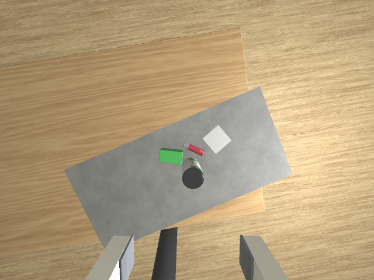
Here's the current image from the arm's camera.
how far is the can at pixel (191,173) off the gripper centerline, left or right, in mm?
12 millimeters to the right or so.
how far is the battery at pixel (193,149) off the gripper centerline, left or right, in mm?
19 millimeters to the right or so.
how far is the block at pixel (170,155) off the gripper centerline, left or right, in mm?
45 millimeters to the left or so.
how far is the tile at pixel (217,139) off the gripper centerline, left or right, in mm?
93 millimeters to the right or so.
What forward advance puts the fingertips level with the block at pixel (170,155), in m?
I'd say 0.375 meters.
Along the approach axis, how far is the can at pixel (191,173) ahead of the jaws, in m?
About 0.286 meters along the axis.
